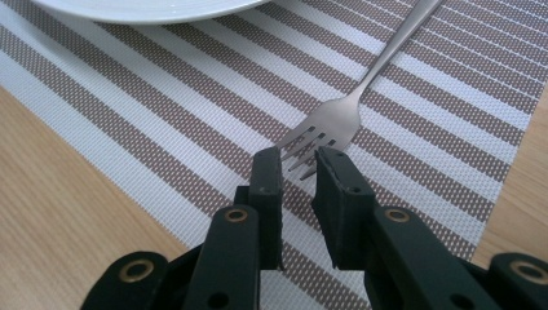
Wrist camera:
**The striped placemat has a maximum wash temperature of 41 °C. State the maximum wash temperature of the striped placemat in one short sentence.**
The striped placemat's maximum wash temperature is 41 °C.

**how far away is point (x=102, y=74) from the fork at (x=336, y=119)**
12.9 centimeters

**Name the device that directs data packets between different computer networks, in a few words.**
A router

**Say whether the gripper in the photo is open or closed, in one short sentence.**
The gripper is open, with a gap between its two fingers.

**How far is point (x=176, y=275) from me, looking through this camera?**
Maybe 6.1 centimeters.

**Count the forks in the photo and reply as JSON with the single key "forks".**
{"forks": 1}

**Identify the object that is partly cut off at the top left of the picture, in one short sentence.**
It is a round white dish.

